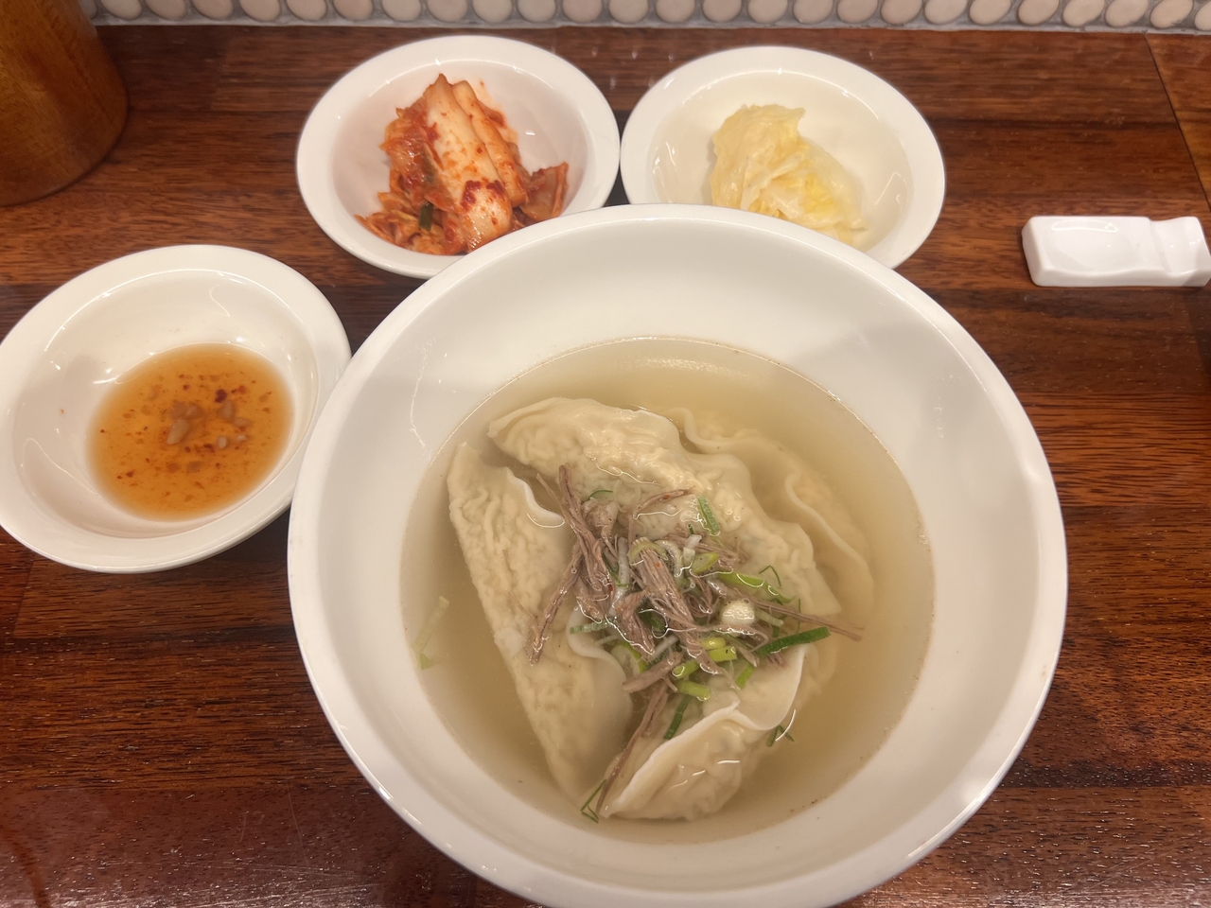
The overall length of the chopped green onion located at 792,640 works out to 1.9 centimeters.
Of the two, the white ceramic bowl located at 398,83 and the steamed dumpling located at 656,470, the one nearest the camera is the steamed dumpling.
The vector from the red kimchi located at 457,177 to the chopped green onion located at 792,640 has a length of 17.3 centimeters.
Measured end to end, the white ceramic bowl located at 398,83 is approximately 10.5 centimeters.
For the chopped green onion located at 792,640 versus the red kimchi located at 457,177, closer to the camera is the chopped green onion.
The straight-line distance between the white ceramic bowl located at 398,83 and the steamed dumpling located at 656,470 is 16.7 centimeters.
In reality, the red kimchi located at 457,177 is 5.9 centimeters wide.
